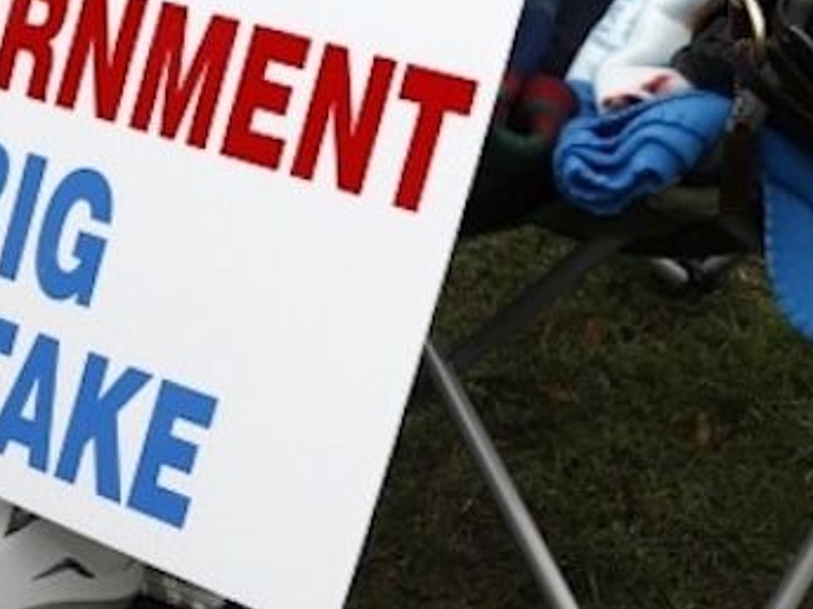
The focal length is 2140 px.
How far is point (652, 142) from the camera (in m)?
1.517
